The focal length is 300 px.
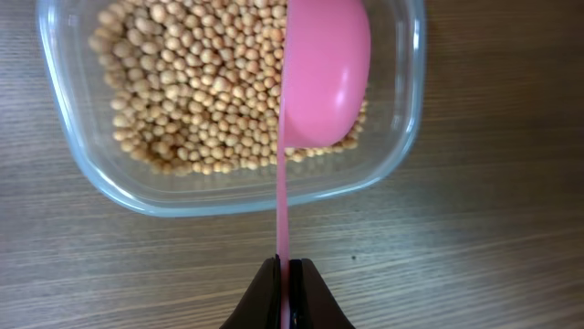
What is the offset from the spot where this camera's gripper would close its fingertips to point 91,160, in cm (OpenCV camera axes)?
(-8.2, -3.6, 2.8)

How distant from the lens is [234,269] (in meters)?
0.232

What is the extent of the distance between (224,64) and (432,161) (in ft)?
0.588

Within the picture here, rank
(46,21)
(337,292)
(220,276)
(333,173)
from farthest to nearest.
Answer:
1. (337,292)
2. (220,276)
3. (333,173)
4. (46,21)

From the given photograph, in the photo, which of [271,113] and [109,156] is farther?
[271,113]

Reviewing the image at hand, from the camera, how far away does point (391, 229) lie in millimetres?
253

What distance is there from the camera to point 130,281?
8.55 inches

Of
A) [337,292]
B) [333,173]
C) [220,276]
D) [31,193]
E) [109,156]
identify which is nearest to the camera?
[109,156]

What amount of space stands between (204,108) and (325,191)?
0.277 ft

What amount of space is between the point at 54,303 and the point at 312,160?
0.212 m

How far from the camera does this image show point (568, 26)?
0.234 m

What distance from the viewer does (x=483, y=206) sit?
26.6 centimetres

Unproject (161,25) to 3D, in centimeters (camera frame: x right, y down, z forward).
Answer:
(-6.4, -7.0, 14.7)

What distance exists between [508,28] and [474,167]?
4.36 inches

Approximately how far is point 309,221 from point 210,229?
7.6 centimetres

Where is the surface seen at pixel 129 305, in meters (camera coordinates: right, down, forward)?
(-0.121, 0.107, 0.222)

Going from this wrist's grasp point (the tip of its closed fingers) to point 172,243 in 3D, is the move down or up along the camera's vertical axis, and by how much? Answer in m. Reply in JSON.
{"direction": "down", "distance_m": 0.023}

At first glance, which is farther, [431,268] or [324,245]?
[431,268]

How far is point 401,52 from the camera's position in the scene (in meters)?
0.144

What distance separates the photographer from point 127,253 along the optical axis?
0.692 feet

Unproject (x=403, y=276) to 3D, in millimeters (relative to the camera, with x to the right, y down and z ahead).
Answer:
(105, 103, 270)

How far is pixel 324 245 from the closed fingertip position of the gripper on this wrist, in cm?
15.4

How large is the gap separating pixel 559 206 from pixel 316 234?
24.7 cm

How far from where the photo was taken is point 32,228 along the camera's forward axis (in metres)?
0.193

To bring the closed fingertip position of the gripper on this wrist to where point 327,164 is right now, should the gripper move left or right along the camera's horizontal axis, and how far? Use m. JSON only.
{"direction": "right", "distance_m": 0.022}

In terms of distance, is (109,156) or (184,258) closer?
(109,156)

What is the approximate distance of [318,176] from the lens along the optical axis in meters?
0.155
